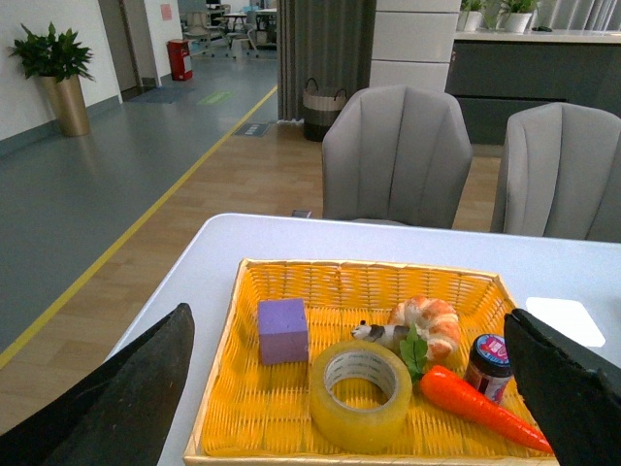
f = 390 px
the small jar side-to-side offset relative to the gripper:
18.1 centimeters to the right.
the small jar approach depth from the gripper tips:
20.8 centimeters.
the tape alignment move from the tool axis:
5.3 centimeters to the right, 32.3 centimeters down.
